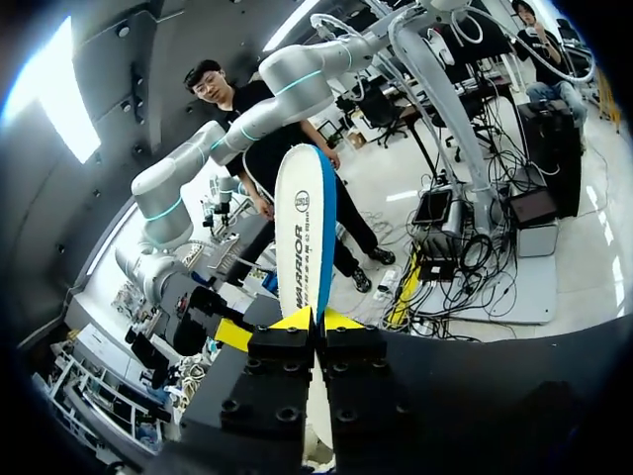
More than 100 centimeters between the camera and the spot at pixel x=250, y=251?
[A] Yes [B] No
A
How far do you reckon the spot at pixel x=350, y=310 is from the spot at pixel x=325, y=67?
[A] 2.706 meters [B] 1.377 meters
B
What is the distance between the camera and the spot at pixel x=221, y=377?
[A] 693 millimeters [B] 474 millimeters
B
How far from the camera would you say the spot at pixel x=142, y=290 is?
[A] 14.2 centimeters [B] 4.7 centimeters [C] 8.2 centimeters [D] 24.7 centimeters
D
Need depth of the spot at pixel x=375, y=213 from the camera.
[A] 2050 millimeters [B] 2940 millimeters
A
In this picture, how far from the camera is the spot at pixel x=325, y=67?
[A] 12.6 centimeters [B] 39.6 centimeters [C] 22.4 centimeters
B
